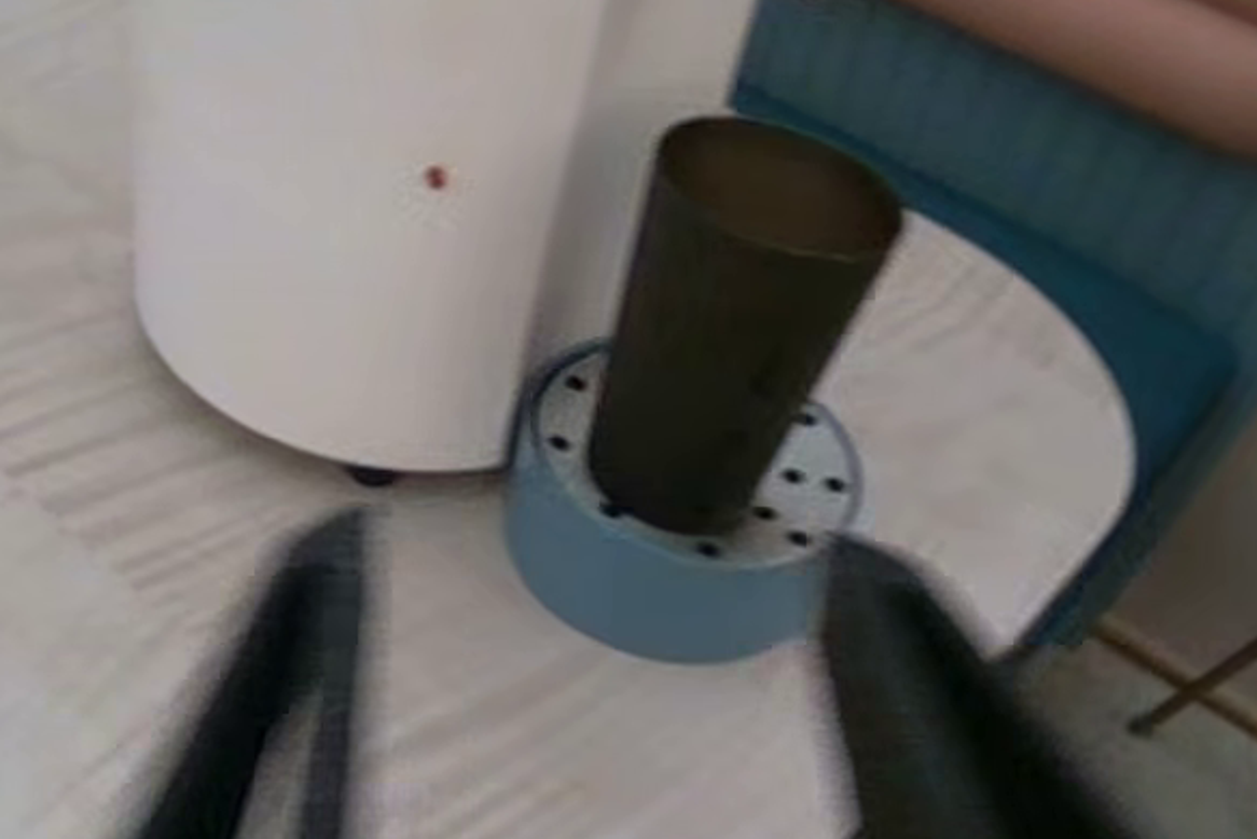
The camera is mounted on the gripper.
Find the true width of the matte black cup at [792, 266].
6.2 cm
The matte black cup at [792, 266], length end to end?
12.7 cm
